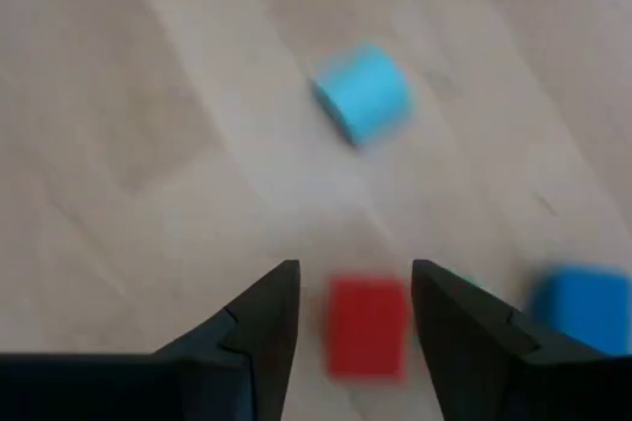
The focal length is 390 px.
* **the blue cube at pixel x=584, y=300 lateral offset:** Right by 90 millimeters.
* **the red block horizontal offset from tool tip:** Right by 8 millimeters.
